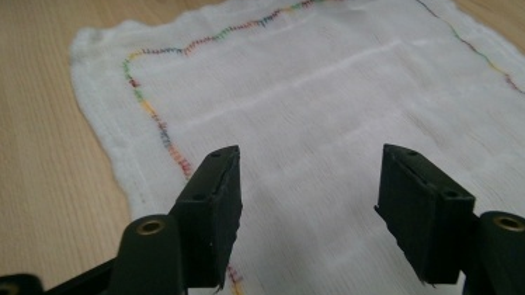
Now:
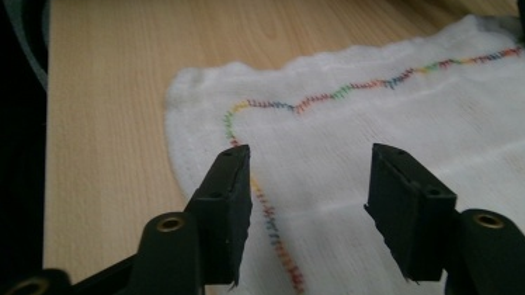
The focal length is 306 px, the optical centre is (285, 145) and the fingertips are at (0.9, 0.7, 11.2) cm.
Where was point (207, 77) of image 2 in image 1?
[105, 36]
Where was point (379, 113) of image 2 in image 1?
[254, 45]
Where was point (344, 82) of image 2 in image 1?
[224, 26]
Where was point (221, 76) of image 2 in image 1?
[117, 33]
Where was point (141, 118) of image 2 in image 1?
[47, 74]
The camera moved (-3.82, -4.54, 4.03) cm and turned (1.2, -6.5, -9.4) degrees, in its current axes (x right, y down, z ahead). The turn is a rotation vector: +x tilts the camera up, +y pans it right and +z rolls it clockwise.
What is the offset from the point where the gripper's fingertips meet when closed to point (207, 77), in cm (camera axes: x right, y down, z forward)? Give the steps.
Match in image 1: (105, 36)
Lens distortion: small
Without the rotation = (105, 36) rotated by (-1.2, 6.5, 9.4) degrees = (168, 25)
Disparity in y = 25 - 77 = -52 px
Pixels from centre = 25 - 145 = -120 px
Depth = (focal length * move down - pixels from centre * move ahead) / disparity = (306 * (-4.54) - (-120) * 4.03) / (-52) = (-1389.24 - (-483.6)) / (-52) = -905.64 / (-52) = 17.4 cm
Right of the camera = (x - centre x) * depth / focal length = (207 - 285) * 17.4 / 306 = -4.4 cm
Down from the camera = (y - centre y) * depth / focal length = (77 - 145) * 17.4 / 306 = -3.9 cm
From the fingertips = (right, down, depth) - fingertips = (-4.4, -3.9, 17.4) - (0.9, 0.7, 11.2) = (-5.3, -4.6, 6.2) cm
Would the fingertips close on that exact spot? no
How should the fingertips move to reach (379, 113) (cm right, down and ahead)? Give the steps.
Match in image 1: (254, 45)
Lens distortion: small
Without the rotation = (254, 45) rotated by (-1.2, 6.5, 9.4) degrees = (305, 51)
Disparity in x = 305 - 379 = -74 px
Pixels from centre = 305 - 285 = 20 px
Depth = (focal length * move right - pixels from centre * move ahead) / disparity = (306 * (-3.82) - 20 * 4.03) / (-74) = (-1168.92 - 80.6) / (-74) = -1249.52 / (-74) = 16.9 cm
Right of the camera = (x - centre x) * depth / focal length = (379 - 285) * 16.9 / 306 = 5.2 cm
Down from the camera = (y - centre y) * depth / focal length = (113 - 145) * 16.9 / 306 = -1.8 cm
From the fingertips = (right, down, depth) - fingertips = (5.2, -1.8, 16.9) - (0.9, 0.7, 11.2) = (4.3, -2.5, 5.7) cm
Would the fingertips close on that exact spot? no
